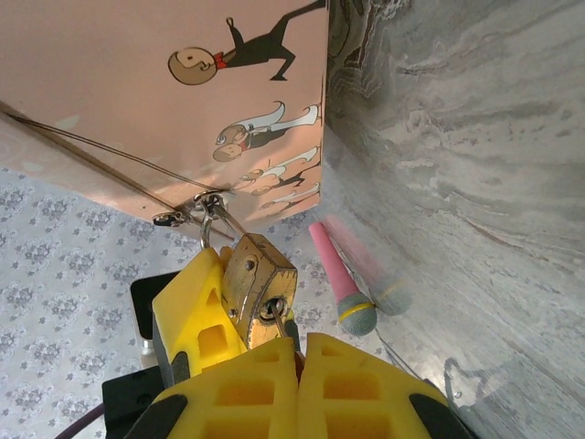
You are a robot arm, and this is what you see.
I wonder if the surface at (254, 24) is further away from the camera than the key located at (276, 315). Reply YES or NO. NO
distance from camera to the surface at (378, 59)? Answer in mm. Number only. 122
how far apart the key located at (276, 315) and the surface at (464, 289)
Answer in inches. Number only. 3.5
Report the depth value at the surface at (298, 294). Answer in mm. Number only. 661
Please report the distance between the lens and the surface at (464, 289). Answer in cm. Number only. 15.7
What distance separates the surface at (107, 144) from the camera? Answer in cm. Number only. 10.1
